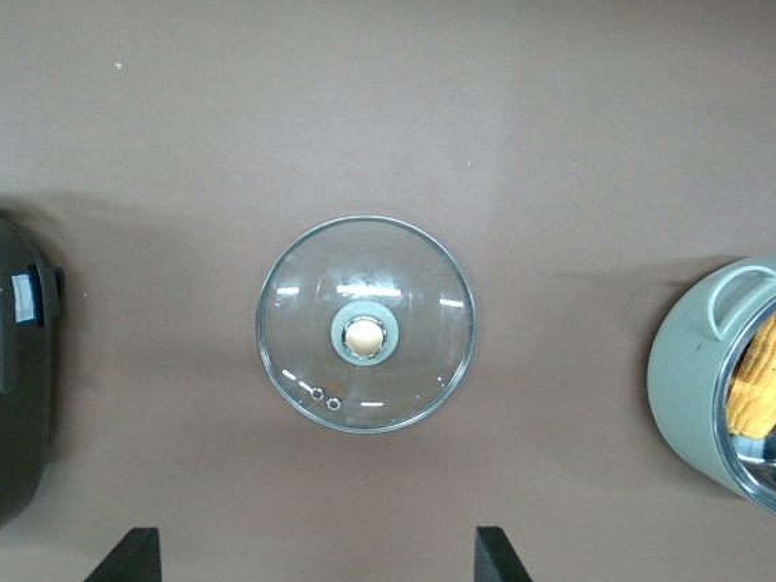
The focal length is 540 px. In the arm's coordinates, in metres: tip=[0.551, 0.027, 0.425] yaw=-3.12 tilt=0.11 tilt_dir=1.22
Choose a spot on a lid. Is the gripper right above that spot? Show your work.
Lid: at (365, 324)
Going straight down, the gripper lands at: (357, 326)
Error right in the image ~ 0.008 m
Error up in the image ~ 0.002 m
Image right, in the arm's axes = (cos(yaw), sin(yaw)) = (cos(-3.12), sin(-3.12)) = (-1.000, -0.022)
Image up, in the arm's axes = (-sin(yaw), cos(yaw)) = (0.022, -1.000)
Move = error right * image right + error up * image up = 0.008 * (-1.000, -0.022) + 0.002 * (0.022, -1.000) = (-0.008, -0.002) m
Goal = tip + move = (0.551, 0.027) + (-0.008, -0.002) = (0.543, 0.025) m
Length of the move = sqrt((-0.008)**2 + (-0.002)**2) = 0.008 m
Lined up (within 0.02 m)? 0.008 < 0.02, so yes
